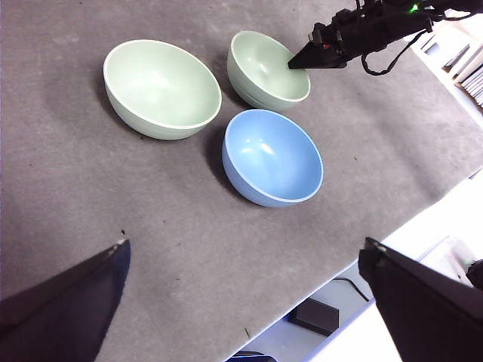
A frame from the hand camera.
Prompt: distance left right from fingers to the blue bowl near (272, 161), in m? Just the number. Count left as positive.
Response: -0.036

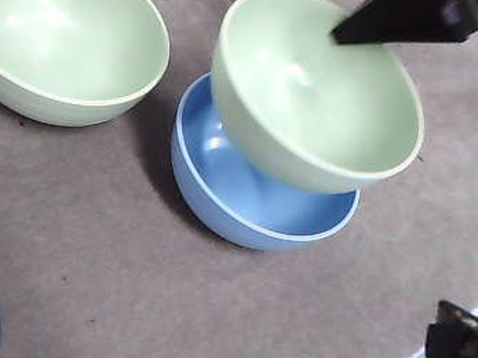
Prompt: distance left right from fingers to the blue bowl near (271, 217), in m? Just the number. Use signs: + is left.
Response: -0.038

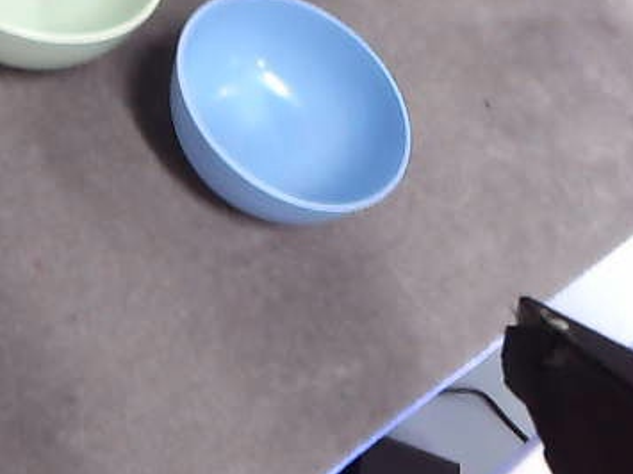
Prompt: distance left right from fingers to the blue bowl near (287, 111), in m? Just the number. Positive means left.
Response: -0.029

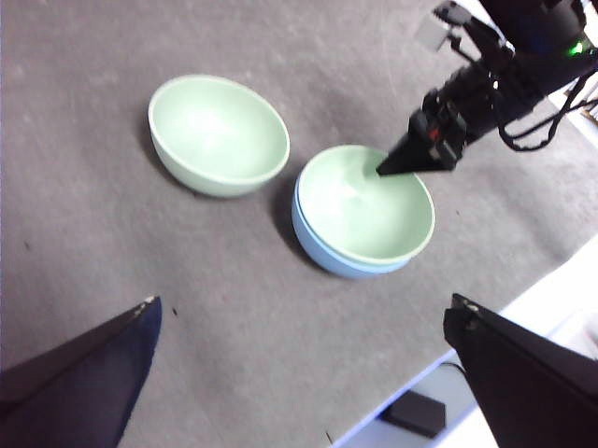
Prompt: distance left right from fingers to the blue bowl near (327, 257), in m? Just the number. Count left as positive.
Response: -0.020

